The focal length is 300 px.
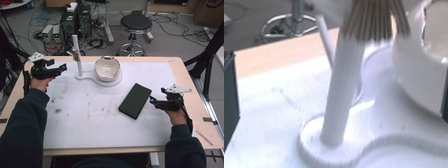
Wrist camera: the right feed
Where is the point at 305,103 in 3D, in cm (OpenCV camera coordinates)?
(-3.3, 2.1, 31.5)

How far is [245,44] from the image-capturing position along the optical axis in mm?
1413

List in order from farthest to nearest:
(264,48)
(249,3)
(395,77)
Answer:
(249,3), (264,48), (395,77)

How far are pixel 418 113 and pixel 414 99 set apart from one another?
0.020 m

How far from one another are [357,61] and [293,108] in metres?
0.124

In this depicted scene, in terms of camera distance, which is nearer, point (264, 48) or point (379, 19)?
point (379, 19)

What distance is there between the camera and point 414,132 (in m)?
0.290

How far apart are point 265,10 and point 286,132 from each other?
5.010 feet

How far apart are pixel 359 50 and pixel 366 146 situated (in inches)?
4.18

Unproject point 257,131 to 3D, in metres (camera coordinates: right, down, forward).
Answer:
(-0.074, 0.044, 0.279)

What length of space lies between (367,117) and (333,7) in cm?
14.6

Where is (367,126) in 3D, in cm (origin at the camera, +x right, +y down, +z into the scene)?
(2.9, 3.9, 28.8)

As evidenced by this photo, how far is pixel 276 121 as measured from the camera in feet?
0.957

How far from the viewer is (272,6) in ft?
5.696

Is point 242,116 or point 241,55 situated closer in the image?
point 242,116

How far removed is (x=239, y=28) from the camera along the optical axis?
4.973 ft

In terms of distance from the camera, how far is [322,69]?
362mm

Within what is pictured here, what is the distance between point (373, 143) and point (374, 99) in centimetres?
5.4

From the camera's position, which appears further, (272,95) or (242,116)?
(272,95)

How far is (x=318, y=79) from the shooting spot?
34.7 centimetres

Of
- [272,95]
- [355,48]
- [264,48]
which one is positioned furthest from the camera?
[264,48]

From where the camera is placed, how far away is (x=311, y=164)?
0.259 m

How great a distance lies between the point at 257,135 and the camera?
275mm
